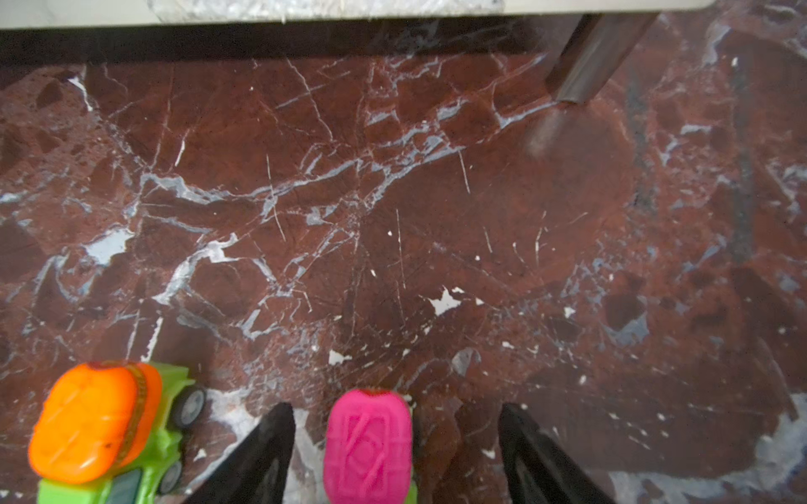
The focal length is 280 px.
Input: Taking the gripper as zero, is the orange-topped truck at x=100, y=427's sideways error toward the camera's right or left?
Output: left
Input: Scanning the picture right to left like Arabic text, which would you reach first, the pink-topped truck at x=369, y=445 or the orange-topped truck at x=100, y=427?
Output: the pink-topped truck
